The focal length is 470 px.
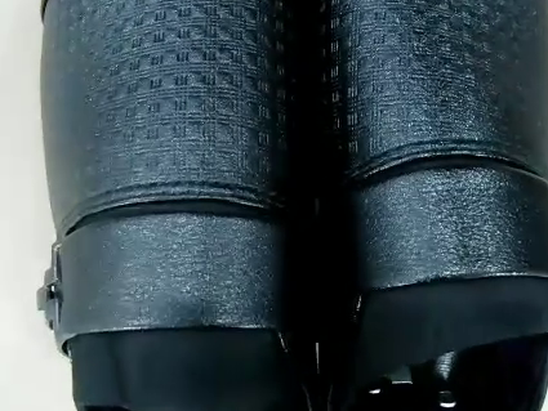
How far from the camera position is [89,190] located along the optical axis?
0.322ft

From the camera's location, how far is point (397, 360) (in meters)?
0.088

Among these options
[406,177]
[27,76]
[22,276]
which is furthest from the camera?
[22,276]

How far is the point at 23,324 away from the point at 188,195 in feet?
0.515

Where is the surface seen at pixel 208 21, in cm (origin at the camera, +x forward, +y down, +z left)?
(9.5, -4.0, 1.5)

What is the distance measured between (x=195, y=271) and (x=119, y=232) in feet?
0.060

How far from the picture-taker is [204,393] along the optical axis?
0.084 metres

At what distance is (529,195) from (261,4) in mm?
74

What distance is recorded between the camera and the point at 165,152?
94mm

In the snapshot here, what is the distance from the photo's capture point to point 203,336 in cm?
8.7

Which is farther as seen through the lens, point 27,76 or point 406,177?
point 27,76

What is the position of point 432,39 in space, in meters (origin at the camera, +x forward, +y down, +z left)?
(0.093, -0.036, -0.034)

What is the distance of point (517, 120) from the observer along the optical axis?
0.311 ft

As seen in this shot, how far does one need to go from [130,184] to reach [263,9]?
49 mm

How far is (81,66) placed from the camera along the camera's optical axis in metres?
0.100

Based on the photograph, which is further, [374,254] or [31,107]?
[31,107]

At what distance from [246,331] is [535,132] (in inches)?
3.13

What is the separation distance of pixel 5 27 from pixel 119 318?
5.12 inches

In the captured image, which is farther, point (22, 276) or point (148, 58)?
point (22, 276)

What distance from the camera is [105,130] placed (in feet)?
0.319

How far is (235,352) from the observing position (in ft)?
0.288

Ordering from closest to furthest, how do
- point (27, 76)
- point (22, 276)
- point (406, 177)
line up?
point (406, 177) < point (27, 76) < point (22, 276)

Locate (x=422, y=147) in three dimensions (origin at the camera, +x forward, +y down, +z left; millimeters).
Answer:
(92, -12, -30)
